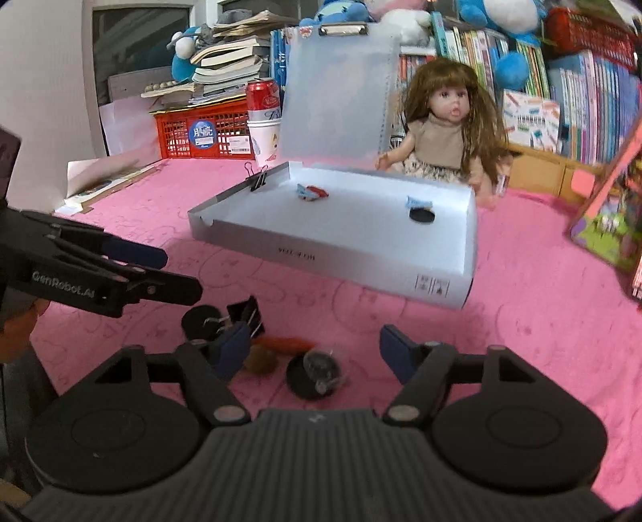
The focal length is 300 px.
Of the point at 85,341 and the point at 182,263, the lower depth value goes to the point at 85,341.
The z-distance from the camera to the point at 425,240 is 31.9 centimetres.
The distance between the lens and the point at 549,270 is 26.3 centimetres.
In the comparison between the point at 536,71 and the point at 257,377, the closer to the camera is the point at 257,377.
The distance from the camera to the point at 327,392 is 16.5 centimetres.
